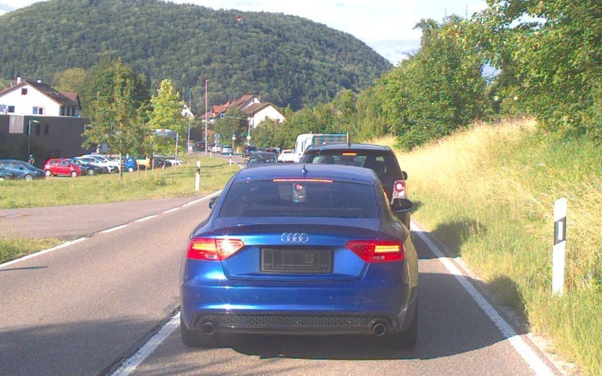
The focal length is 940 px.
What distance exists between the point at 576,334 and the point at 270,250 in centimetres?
260

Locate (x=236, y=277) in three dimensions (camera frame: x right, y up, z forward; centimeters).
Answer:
(-44, -59, 664)

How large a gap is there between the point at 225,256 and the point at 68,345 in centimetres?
163

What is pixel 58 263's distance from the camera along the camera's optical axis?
1272 centimetres

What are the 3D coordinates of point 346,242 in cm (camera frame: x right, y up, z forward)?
(32, -36, 657)

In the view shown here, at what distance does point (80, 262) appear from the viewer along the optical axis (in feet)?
42.5

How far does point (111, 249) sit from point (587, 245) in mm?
7087

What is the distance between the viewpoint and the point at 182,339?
7.86 meters

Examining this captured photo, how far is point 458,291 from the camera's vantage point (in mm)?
10474

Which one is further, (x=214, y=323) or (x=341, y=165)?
(x=341, y=165)

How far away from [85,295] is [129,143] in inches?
1974

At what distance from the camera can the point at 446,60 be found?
56.0 metres

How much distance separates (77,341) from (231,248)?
5.04ft

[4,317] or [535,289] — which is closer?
[4,317]

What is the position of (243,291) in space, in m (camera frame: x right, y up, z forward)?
(-0.39, -0.68, 6.57)

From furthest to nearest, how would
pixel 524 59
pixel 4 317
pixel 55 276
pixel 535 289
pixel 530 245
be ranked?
pixel 524 59 > pixel 530 245 > pixel 55 276 > pixel 535 289 > pixel 4 317

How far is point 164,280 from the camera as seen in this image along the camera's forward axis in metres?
11.4

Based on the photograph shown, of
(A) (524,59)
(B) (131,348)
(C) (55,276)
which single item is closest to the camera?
(B) (131,348)

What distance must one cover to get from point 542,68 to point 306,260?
18660 mm

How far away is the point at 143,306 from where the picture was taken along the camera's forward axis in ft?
30.6

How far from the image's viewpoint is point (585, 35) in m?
22.7

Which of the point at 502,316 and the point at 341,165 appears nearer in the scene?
the point at 341,165

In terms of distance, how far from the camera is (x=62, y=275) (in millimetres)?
11583
